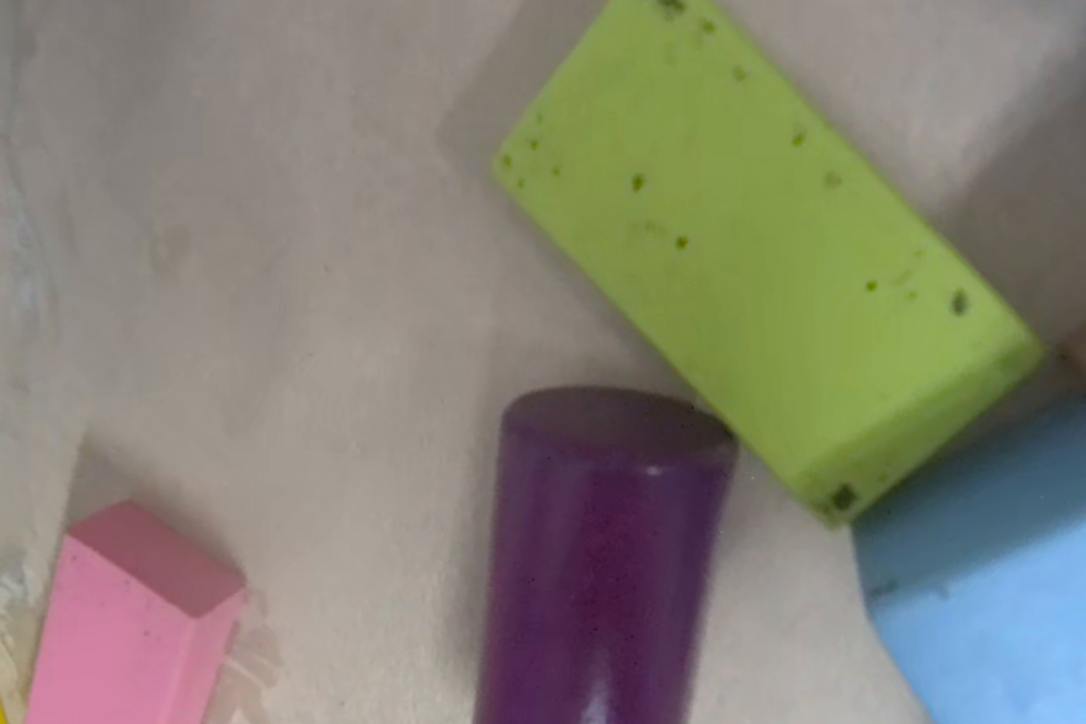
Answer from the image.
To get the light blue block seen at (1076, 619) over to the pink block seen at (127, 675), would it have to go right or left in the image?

left

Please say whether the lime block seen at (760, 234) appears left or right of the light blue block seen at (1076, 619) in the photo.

left

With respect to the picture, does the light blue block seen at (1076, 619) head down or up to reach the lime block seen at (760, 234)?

up

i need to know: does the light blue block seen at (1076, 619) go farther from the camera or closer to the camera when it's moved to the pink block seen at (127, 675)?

farther

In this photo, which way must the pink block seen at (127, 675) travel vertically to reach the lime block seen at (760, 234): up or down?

up

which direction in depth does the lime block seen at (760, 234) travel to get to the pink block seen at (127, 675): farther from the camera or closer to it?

farther

